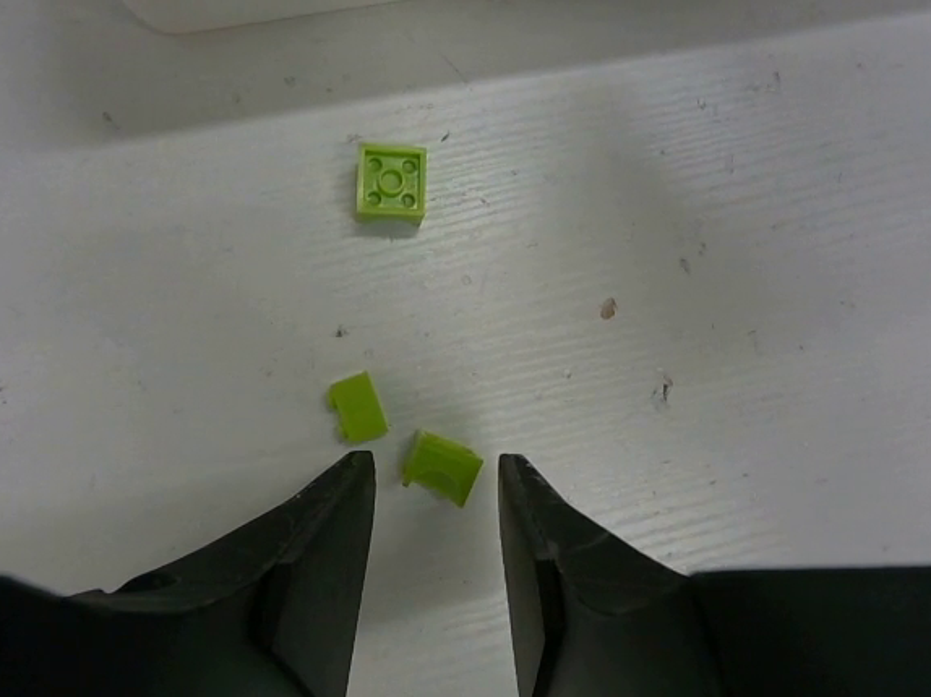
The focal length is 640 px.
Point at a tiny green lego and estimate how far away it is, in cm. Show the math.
Location: (391, 171)
Opposite edges: (390, 217), (392, 147)
Size in pixels = √((392 - 390)² + (217 - 147)²) = 70 px
Real size ≈ 1.6 cm
Depth = focal length · real size / size in pixels = 640 · 1.6 / 70 = 14.6 cm
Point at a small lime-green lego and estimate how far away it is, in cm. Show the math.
Location: (441, 462)
Opposite edges: (410, 456), (473, 480)
Size in pixels = √((473 - 410)² + (480 - 456)²) = 67 px
Real size ≈ 1.6 cm
Depth = focal length · real size / size in pixels = 640 · 1.6 / 67 = 15.3 cm
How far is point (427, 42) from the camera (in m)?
0.158
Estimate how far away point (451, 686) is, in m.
0.168
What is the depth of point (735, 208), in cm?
17.2
